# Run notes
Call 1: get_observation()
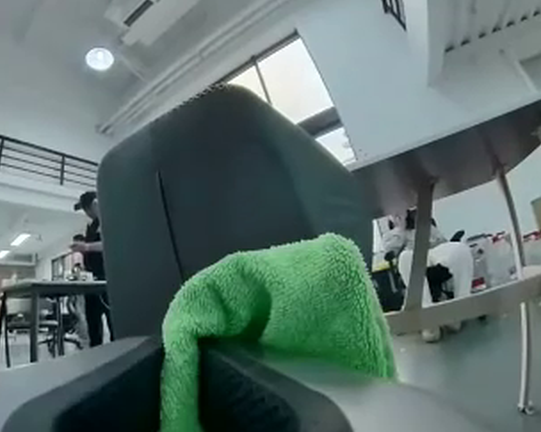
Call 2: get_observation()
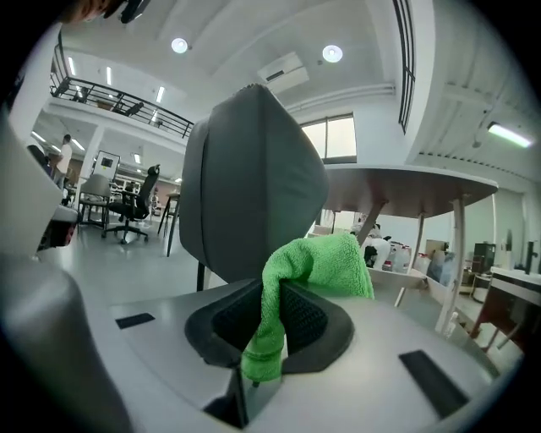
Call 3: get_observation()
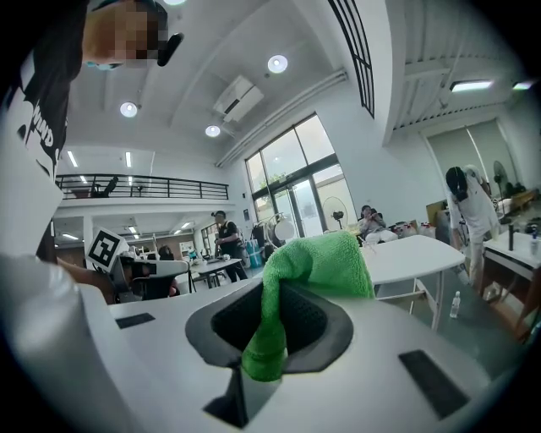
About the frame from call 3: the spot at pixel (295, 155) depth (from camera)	4.14 m
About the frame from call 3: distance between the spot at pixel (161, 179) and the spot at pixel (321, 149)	5.64 m
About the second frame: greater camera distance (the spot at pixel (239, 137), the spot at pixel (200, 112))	the spot at pixel (200, 112)
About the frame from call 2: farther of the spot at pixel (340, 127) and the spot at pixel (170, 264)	the spot at pixel (340, 127)
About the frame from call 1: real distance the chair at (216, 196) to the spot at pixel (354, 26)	4.56 m
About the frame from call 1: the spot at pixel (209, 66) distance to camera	4.60 m
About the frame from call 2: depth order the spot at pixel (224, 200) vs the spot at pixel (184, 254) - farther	the spot at pixel (184, 254)
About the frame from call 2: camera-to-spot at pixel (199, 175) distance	0.26 m
